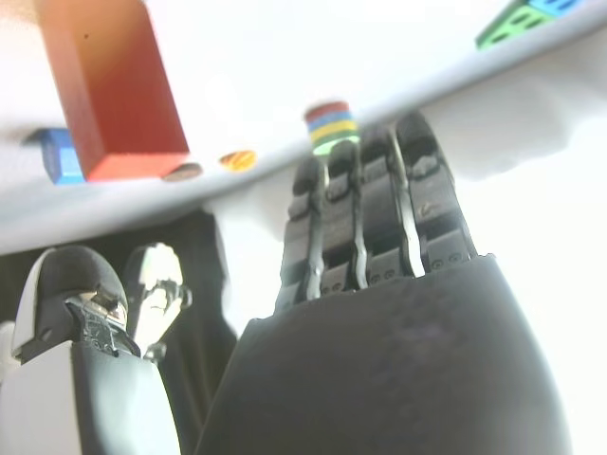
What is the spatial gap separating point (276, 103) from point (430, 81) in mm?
151

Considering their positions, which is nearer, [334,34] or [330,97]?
[334,34]

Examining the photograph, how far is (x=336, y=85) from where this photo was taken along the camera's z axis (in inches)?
9.26

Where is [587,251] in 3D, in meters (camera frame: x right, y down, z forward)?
(0.268, 0.010, 0.316)

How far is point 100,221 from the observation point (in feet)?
1.49

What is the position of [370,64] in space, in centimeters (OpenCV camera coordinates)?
(3.2, -12.4, 21.8)

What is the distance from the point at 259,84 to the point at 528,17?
0.585 ft

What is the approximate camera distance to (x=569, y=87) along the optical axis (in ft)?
0.97

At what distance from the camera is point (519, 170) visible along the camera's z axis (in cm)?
33.0

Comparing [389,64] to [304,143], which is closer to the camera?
[389,64]

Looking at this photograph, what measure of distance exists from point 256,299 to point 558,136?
1.506 ft

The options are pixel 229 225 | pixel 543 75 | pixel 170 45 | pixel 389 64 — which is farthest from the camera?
pixel 229 225

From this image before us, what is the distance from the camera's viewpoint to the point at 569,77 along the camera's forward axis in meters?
0.29

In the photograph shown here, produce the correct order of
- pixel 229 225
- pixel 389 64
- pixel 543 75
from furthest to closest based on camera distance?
pixel 229 225 → pixel 543 75 → pixel 389 64

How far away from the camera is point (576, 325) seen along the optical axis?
0.33 m

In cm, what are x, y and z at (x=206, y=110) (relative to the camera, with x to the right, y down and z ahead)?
(-8.0, -8.9, 21.2)

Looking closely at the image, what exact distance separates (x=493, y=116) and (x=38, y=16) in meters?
0.37

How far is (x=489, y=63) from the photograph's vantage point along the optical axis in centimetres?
28.8

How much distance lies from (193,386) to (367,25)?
0.85 m

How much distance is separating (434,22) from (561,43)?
0.648 feet

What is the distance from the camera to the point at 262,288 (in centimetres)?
52.3

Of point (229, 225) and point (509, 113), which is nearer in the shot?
point (509, 113)

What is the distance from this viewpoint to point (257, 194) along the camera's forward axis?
1.666 ft
